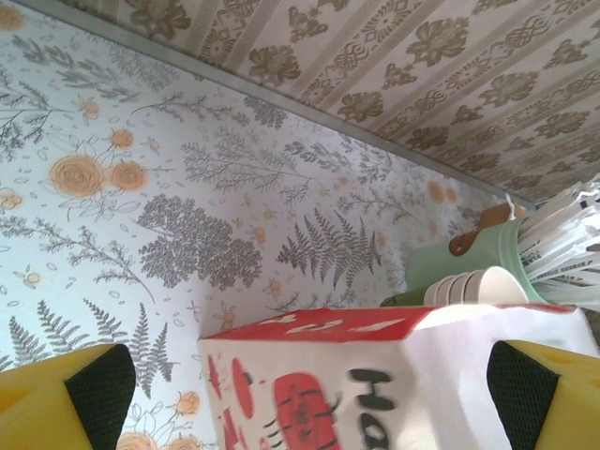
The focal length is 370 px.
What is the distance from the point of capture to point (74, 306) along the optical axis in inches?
11.48

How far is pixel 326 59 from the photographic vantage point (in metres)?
0.445

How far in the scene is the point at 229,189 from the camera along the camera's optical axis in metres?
0.397

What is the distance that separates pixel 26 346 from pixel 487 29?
0.528 metres

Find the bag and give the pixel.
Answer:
(375, 375)

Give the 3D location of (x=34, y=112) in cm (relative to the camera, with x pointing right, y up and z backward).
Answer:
(-23.6, 9.9, -31.6)

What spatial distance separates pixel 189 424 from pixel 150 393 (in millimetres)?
44

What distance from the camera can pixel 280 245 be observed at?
1.352ft

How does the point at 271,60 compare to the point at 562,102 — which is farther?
the point at 562,102

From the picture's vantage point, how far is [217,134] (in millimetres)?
409

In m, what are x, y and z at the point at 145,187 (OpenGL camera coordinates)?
(-0.151, 0.036, -0.350)

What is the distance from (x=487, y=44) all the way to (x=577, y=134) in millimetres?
281

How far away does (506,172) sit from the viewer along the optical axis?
697 mm

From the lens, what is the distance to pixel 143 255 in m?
0.331

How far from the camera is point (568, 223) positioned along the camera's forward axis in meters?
0.339

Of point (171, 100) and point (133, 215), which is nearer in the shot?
point (133, 215)

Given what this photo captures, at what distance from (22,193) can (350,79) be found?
0.380 metres

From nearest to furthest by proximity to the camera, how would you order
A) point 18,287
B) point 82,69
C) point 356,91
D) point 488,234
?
point 18,287 → point 82,69 → point 488,234 → point 356,91
